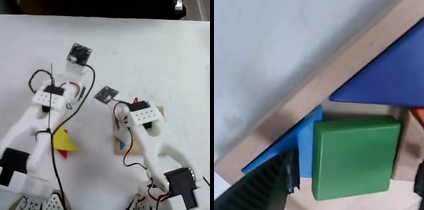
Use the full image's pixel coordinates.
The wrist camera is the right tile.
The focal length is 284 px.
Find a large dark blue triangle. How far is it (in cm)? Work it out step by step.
Position in the image: (421, 67)
Edges: (412, 106), (418, 22)
Size in pixels = sqrt((418 - 412)^2 + (106 - 22)^2) = 84 px
Physical size ≈ 3.2 cm
Depth = focal length * physical size / size in pixels = 284 * 3.2 / 84 = 10.8 cm
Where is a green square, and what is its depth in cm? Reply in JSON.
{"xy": [354, 156], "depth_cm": 12.1}
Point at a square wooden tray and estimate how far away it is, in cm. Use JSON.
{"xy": [326, 83], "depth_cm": 11.2}
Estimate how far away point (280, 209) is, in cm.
11.1
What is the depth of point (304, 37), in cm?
11.2
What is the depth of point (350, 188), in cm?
12.8
